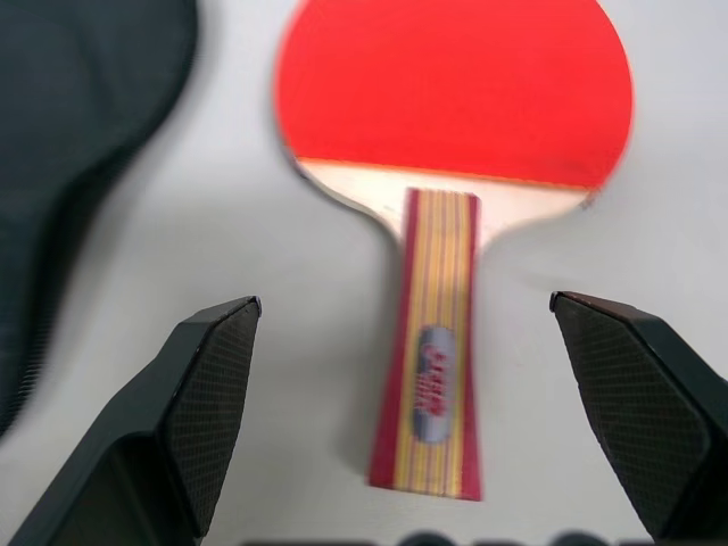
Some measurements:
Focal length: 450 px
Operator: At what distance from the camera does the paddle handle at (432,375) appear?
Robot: Roughly 13.1 cm
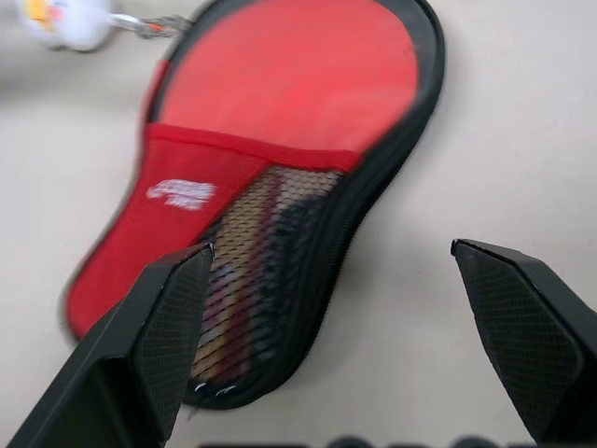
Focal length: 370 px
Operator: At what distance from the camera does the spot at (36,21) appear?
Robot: Roughly 27.9 cm
